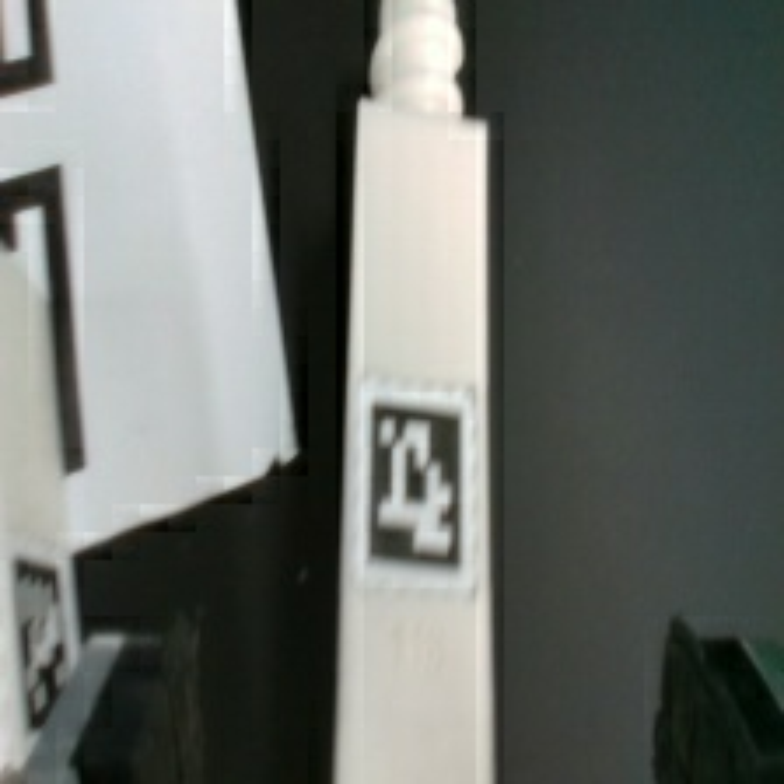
Seen from the camera, the small tag seen at [414, 509] lies at a depth of 116 millimetres.
The estimated width of the small tag seen at [414, 509] is 24 millimetres.
